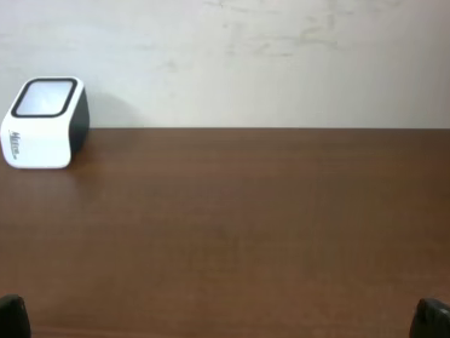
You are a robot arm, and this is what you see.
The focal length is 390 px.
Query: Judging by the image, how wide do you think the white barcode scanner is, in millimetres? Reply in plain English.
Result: Close to 113 mm.
